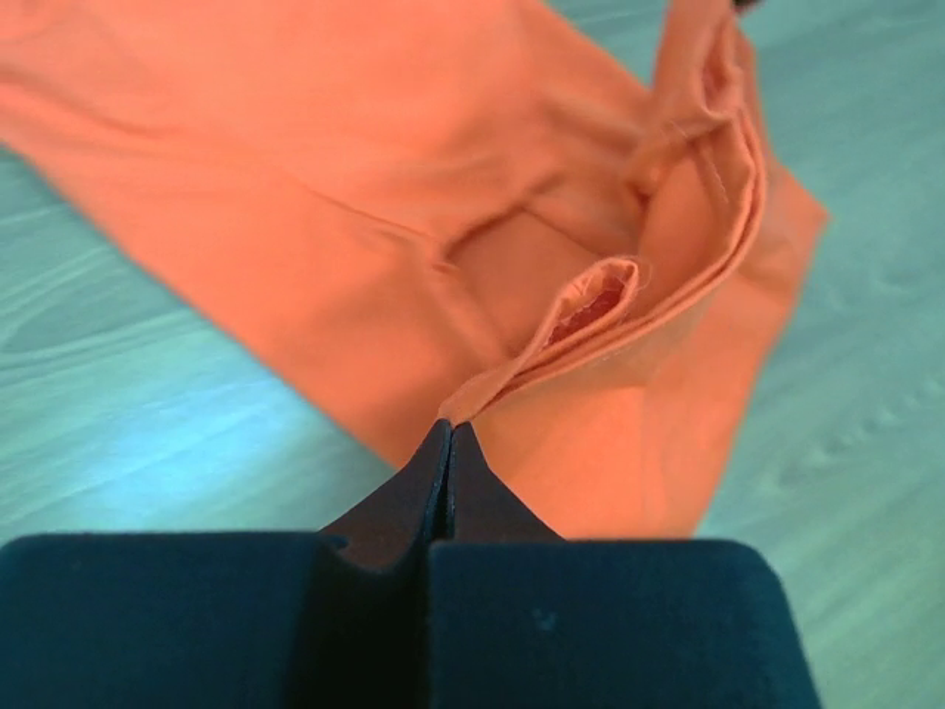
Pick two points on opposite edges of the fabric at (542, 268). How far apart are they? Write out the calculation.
Physical size ≈ 32.9 cm
Endpoints: (143, 268), (805, 268)
Size in pixels = 805 − 143 = 662 px
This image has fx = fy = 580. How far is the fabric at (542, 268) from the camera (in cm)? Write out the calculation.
Depth = focal length × physical size ÷ size in pixels = 580 × 32.9 ÷ 662 = 28.8 cm
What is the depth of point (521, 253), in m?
0.28
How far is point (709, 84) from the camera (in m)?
0.16
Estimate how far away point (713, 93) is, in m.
0.16
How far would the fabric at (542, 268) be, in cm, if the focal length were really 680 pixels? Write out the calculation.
Depth = focal length × physical size ÷ size in pixels = 680 × 32.9 ÷ 662 = 33.8 cm
